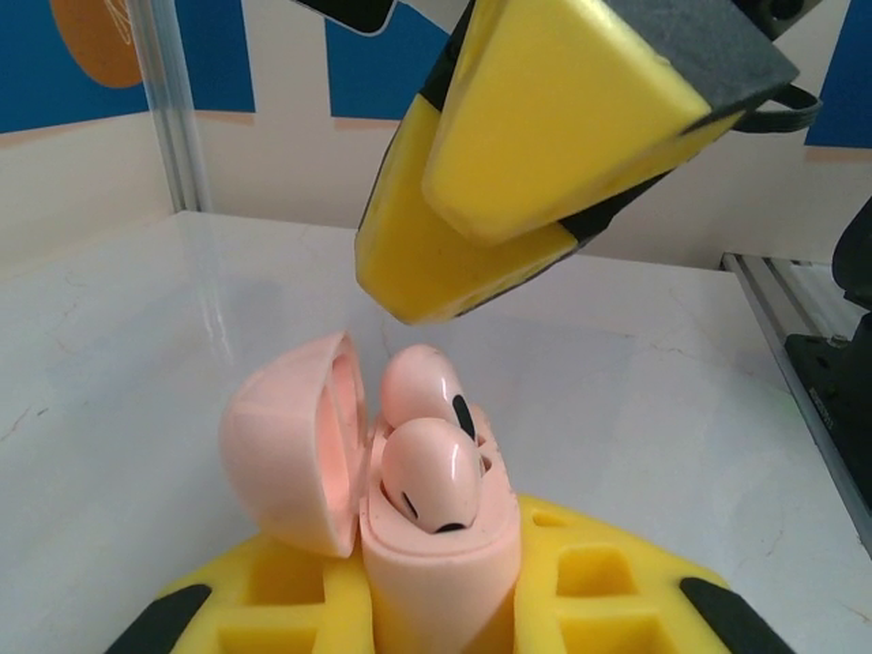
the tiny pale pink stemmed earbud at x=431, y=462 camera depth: 6.7 centimetres.
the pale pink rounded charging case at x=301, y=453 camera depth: 6.1 centimetres.
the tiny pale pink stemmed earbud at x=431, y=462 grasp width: 1.3 centimetres.
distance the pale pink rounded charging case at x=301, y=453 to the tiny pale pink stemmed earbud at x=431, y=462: 1.6 centimetres.
